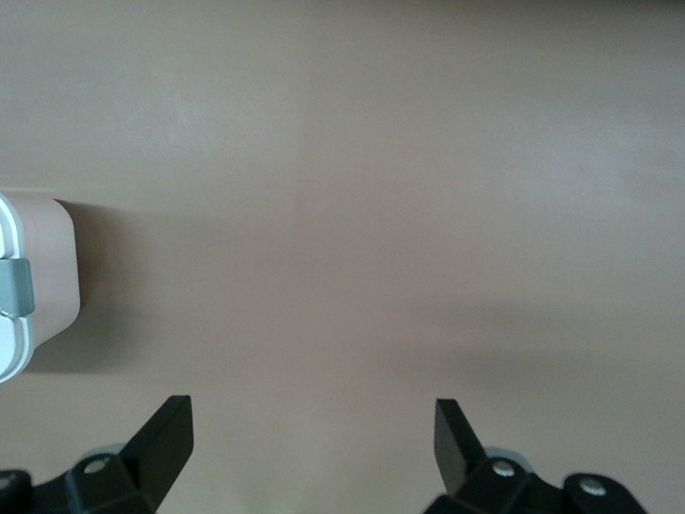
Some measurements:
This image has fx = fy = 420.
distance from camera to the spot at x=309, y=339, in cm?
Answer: 61.9 cm
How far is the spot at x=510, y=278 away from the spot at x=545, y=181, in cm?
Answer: 14.7 cm
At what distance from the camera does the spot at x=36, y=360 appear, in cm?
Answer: 62.3 cm
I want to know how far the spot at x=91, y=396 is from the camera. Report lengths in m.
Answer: 0.634 m
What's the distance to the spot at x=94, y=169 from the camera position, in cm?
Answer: 57.6 cm
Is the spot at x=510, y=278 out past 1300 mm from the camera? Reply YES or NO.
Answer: NO
